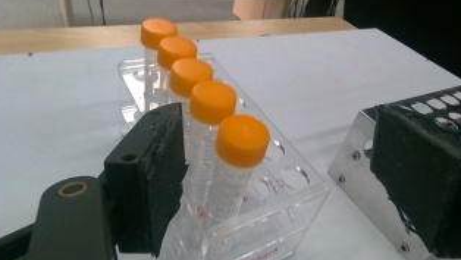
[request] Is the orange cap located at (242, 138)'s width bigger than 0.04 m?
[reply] no
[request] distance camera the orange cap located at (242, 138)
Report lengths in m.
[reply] 0.123 m
